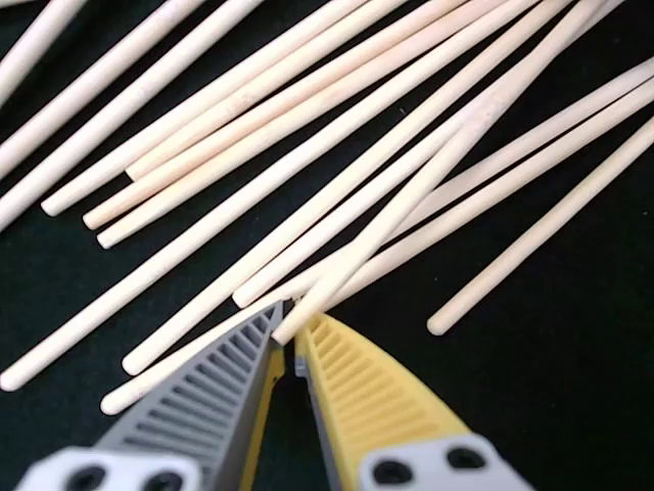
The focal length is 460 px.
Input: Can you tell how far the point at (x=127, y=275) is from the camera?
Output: The distance between the lens and the point at (x=127, y=275) is 12.8 cm.
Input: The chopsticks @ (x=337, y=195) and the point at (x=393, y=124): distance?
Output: The vector from the chopsticks @ (x=337, y=195) to the point at (x=393, y=124) has a length of 2.7 cm.
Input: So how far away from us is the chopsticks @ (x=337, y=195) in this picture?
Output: From the viewpoint of this photo, the chopsticks @ (x=337, y=195) are 12.9 cm away.
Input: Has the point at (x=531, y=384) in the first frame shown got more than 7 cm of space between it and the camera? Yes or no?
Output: Yes.
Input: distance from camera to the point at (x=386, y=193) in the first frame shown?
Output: The camera's distance to the point at (x=386, y=193) in the first frame shown comes out to 13.2 cm.
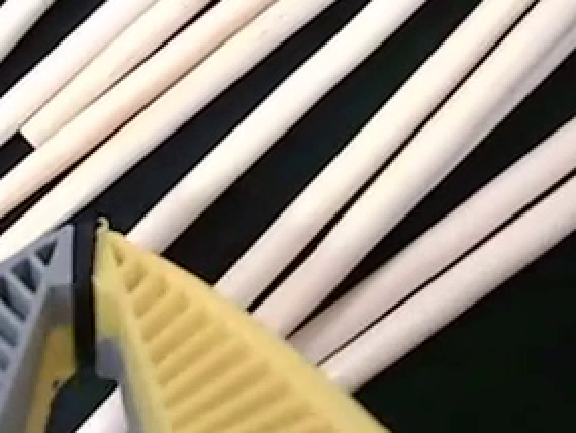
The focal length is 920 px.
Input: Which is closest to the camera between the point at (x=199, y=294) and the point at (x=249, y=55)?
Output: In the depth comparison of the point at (x=199, y=294) and the point at (x=249, y=55), the closer one is the point at (x=199, y=294).
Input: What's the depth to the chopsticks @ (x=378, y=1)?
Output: Measured from the camera, the chopsticks @ (x=378, y=1) are 13.7 cm away.
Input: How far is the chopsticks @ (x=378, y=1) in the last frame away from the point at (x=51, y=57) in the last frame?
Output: The vector from the chopsticks @ (x=378, y=1) in the last frame to the point at (x=51, y=57) in the last frame has a length of 5.0 cm.
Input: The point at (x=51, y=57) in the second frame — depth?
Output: The camera's distance to the point at (x=51, y=57) in the second frame comes out to 13.7 cm.
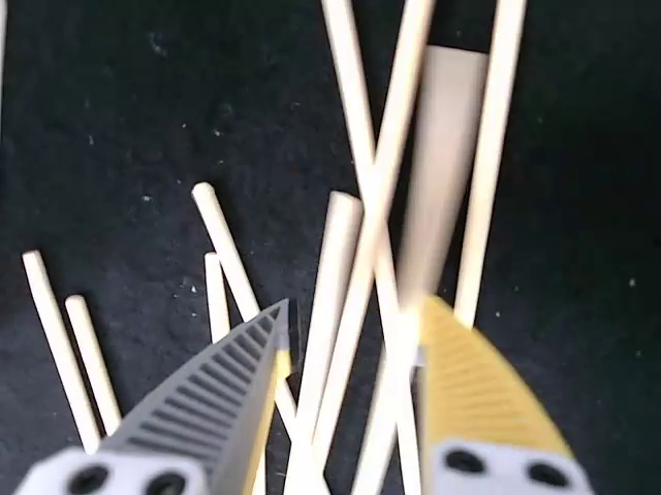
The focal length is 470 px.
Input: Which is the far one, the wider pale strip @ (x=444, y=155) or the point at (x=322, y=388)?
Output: Of the wider pale strip @ (x=444, y=155) and the point at (x=322, y=388), the one with the larger depth is the point at (x=322, y=388).
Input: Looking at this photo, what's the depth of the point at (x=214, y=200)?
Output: Looking through the camera, the point at (x=214, y=200) is about 13.9 cm away.
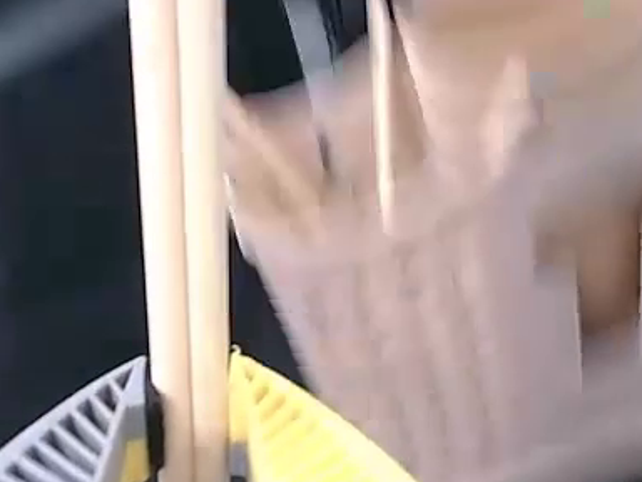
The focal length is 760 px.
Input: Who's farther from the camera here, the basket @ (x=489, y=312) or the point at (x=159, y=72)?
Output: When the basket @ (x=489, y=312) and the point at (x=159, y=72) are compared by camera distance, the farther is the basket @ (x=489, y=312).
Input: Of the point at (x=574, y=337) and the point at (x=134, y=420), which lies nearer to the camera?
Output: Of the point at (x=574, y=337) and the point at (x=134, y=420), the lower depth value goes to the point at (x=134, y=420).
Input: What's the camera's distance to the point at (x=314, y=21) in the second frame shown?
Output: Measured from the camera, the point at (x=314, y=21) in the second frame shown is 14.1 cm away.
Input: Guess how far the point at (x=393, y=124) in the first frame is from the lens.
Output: Seen from the camera, the point at (x=393, y=124) in the first frame lies at a depth of 13.3 cm.
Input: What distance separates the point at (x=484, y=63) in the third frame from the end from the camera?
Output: The point at (x=484, y=63) in the third frame from the end has a depth from the camera of 13.9 cm.
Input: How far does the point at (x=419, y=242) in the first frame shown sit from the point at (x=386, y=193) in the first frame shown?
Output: In the real scene, the point at (x=386, y=193) in the first frame shown and the point at (x=419, y=242) in the first frame shown are separated by 1.7 cm, point to point.
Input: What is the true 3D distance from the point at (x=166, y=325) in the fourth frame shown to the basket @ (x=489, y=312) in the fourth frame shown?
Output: The basket @ (x=489, y=312) in the fourth frame shown lies at a distance from the point at (x=166, y=325) in the fourth frame shown of about 16.2 cm.
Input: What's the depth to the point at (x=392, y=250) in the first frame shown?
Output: The estimated depth of the point at (x=392, y=250) in the first frame shown from the camera is 12.8 cm.
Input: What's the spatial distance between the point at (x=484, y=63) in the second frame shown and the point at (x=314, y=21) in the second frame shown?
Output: The Euclidean distance from the point at (x=484, y=63) in the second frame shown to the point at (x=314, y=21) in the second frame shown measures 2.5 cm.
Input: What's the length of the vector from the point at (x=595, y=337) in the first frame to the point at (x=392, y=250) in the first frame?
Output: A string stretched from the point at (x=595, y=337) in the first frame to the point at (x=392, y=250) in the first frame would measure 6.5 cm.
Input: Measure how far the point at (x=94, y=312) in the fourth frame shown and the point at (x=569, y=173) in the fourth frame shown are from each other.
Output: The point at (x=94, y=312) in the fourth frame shown and the point at (x=569, y=173) in the fourth frame shown are 34.8 cm apart.
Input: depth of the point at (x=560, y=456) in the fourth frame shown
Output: The point at (x=560, y=456) in the fourth frame shown is at a depth of 30.8 cm.
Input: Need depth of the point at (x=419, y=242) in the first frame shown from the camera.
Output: The point at (x=419, y=242) in the first frame shown appears at a camera distance of 12.9 cm.
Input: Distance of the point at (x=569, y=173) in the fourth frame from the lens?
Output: The point at (x=569, y=173) in the fourth frame sits 24.4 cm from the camera.
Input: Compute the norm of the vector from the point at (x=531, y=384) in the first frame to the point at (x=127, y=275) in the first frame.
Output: The point at (x=127, y=275) in the first frame lies at a distance from the point at (x=531, y=384) in the first frame of about 11.7 cm.
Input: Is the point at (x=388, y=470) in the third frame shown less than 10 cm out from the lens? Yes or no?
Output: No.
